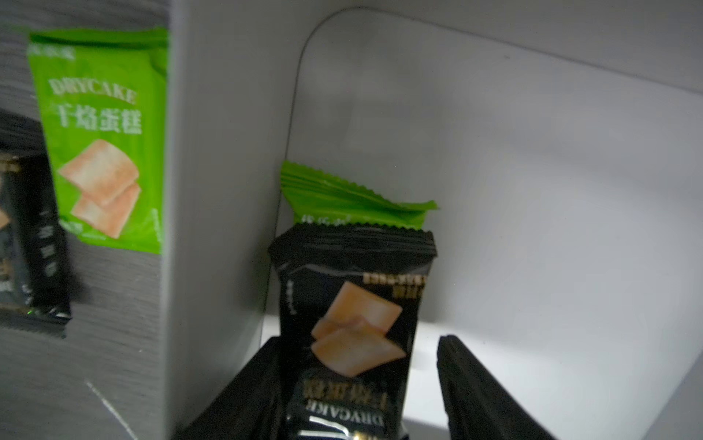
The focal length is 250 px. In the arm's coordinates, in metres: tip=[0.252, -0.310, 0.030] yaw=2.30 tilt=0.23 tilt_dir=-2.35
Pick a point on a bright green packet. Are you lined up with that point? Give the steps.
Bright green packet: pixel (99, 72)
Where the gripper would land: (354, 328)
Gap right in the image ≈ -0.080 m
Gap up in the image ≈ 0.095 m
Image right, in the arm's axes = (cos(yaw), sin(yaw)) = (cos(2.30), sin(2.30)) = (-0.666, 0.746)
Image up, in the arm's axes = (-sin(yaw), cos(yaw)) = (-0.746, -0.666)
Move = gap right × image right + gap up × image up = -0.080 × (-0.666, 0.746) + 0.095 × (-0.746, -0.666) = (-0.018, -0.123) m
Goal = tip + move = (0.252, -0.310) + (-0.018, -0.123) = (0.234, -0.433) m
Distance to move = √((-0.018)² + (-0.123)²) = 0.124 m
Lined up (within 0.02 m)? 0.124 ≥ 0.02, so no
